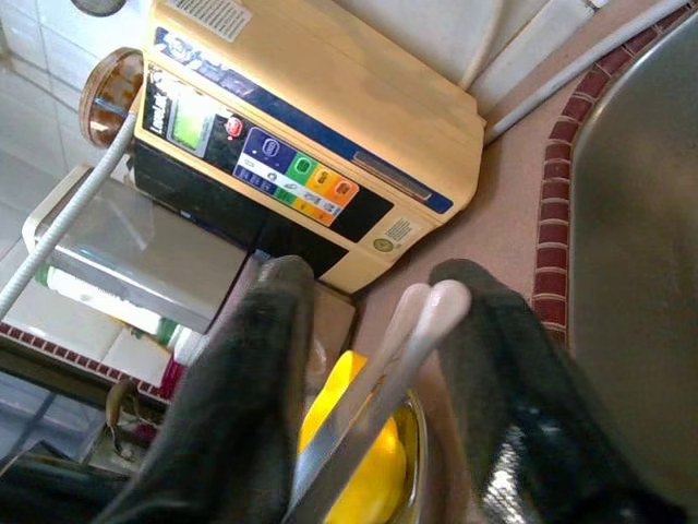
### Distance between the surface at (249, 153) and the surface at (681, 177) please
~319 mm.

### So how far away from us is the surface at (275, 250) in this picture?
~476 mm.

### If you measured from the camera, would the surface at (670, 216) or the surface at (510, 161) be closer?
The surface at (670, 216).

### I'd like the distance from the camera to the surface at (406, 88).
~355 mm.

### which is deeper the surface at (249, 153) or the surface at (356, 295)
The surface at (356, 295).

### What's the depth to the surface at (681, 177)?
~299 mm.

